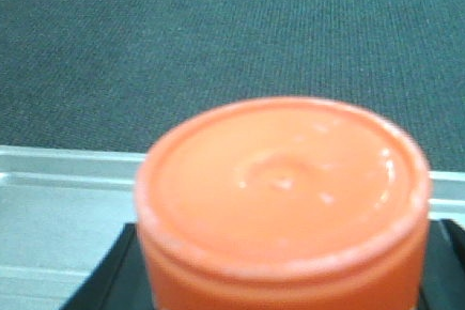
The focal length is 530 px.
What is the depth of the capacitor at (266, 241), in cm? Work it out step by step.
Actual size ≈ 3.9 cm
Endpoints: (140, 241), (425, 241)
Size in the image = 425 - 140 = 285 px
Distance from the camera = focal length × actual size / size in the image = 530 × 3.9 / 285 = 7.3 cm
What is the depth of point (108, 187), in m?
0.184
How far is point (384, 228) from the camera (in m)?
0.071
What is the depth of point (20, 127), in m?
0.211
